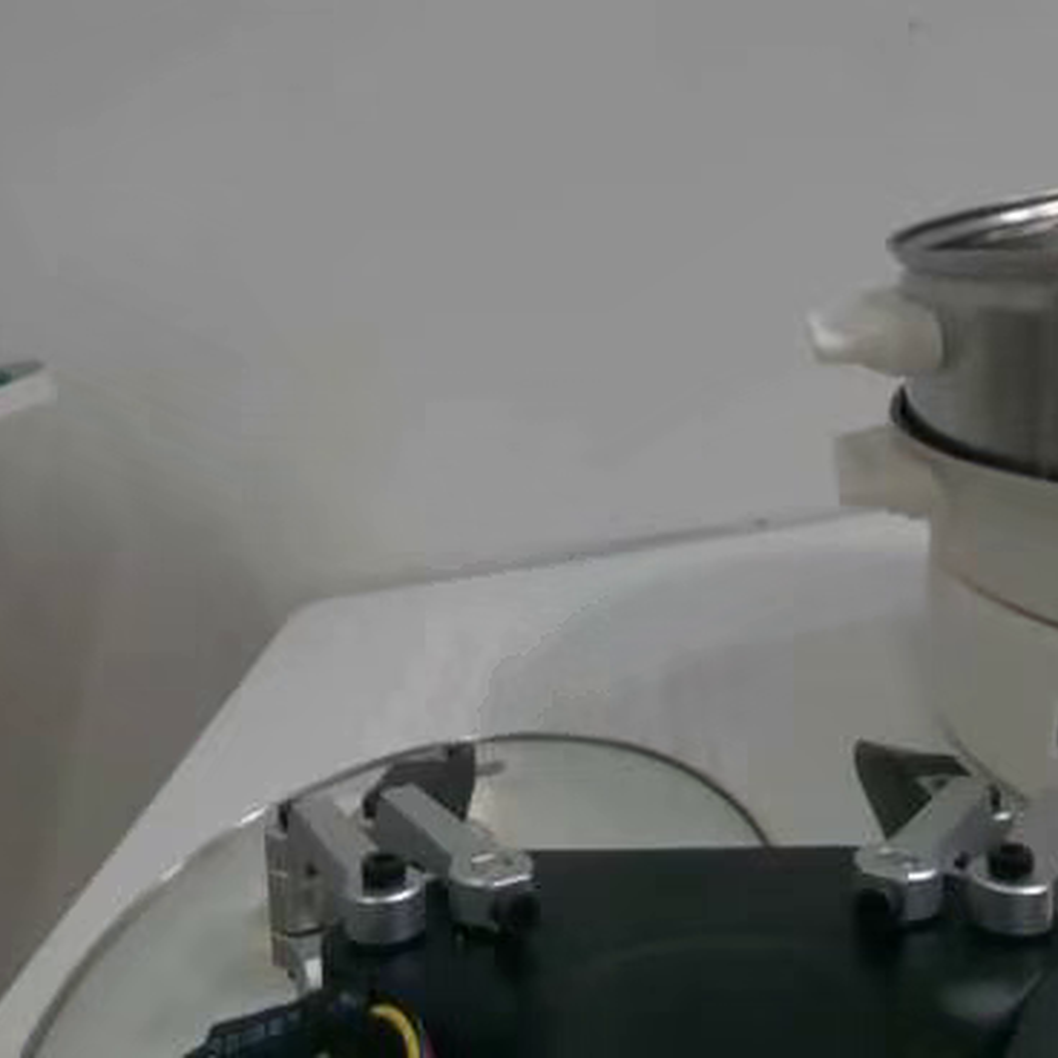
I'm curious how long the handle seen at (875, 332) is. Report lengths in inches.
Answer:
About 1.9 in.
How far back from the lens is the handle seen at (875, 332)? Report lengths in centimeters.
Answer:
About 35.0 cm.
